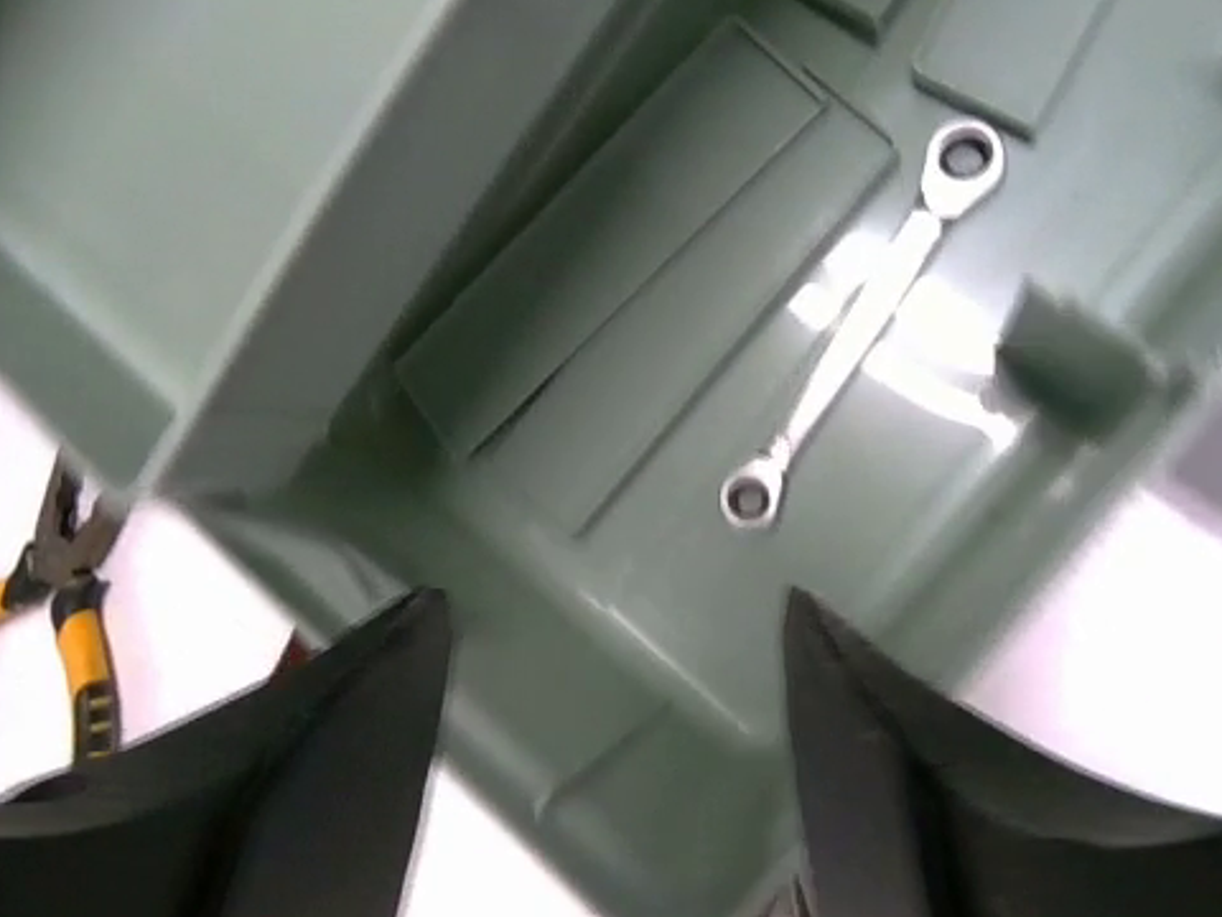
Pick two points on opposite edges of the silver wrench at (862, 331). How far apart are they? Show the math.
Actual size ≈ 14.0 cm
Edges: (743, 528), (987, 125)
Size in pixels = √((987 - 743)² + (528 - 125)²) = 471 px
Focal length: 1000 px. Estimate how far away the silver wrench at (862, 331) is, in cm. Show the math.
Depth = focal length · actual size / size in pixels = 1000 · 14.0 / 471 = 29.7 cm
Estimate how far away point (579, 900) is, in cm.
22.0
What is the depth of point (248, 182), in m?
0.219
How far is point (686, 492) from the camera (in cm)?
32.0
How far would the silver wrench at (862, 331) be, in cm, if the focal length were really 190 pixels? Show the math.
Depth = focal length · actual size / size in pixels = 190 · 14.0 / 471 = 5.6 cm
